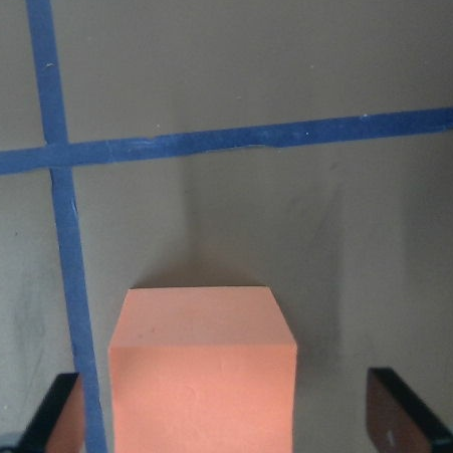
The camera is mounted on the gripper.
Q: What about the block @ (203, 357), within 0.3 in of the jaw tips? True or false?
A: False.
